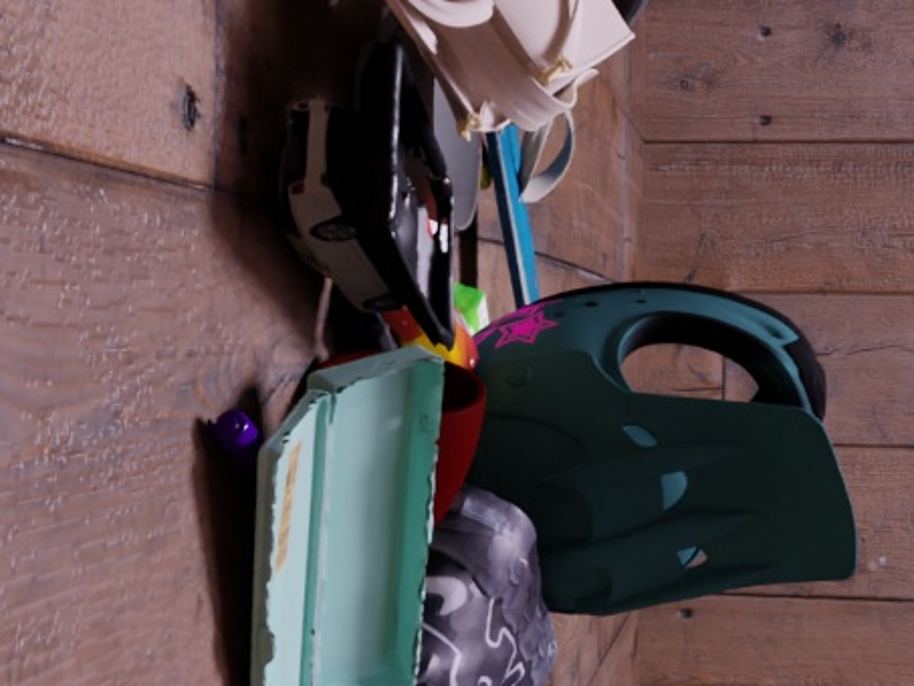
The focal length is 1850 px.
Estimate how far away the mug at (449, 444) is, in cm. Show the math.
Endpoints: (331, 358), (446, 517)
True size ≈ 10.0 cm
Apparent size = √((446 − 331)² + (517 − 358)²) = 196 px
Distance = focal length × true size / apparent size = 1850 × 10.0 / 196 = 94.4 cm
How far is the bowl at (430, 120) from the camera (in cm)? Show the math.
Endpoints: (366, 49), (478, 211)
True size ≈ 11.1 cm
Apparent size = √((478 − 366)² + (211 − 49)²) = 197 px
Distance = focal length × true size / apparent size = 1850 × 11.1 / 197 = 104.2 cm
